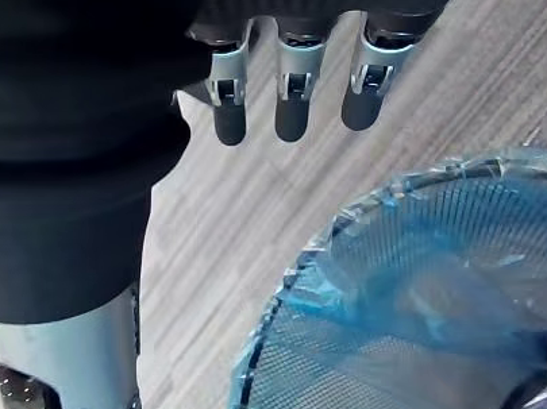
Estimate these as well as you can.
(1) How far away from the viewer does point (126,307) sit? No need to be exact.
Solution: 10 centimeters
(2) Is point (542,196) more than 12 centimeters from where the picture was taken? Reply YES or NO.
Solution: YES
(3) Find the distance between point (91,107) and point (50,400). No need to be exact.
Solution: 9 centimeters
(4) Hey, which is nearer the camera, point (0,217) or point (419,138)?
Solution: point (0,217)
